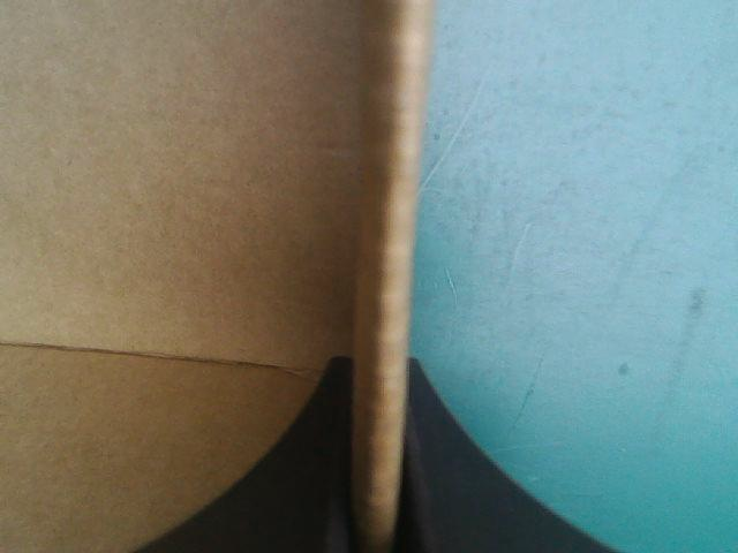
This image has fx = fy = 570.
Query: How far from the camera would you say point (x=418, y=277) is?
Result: Close to 0.222 m.
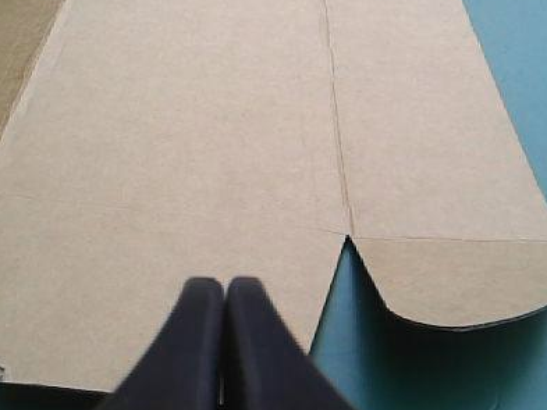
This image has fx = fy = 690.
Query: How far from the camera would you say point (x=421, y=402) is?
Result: Close to 0.291 m.
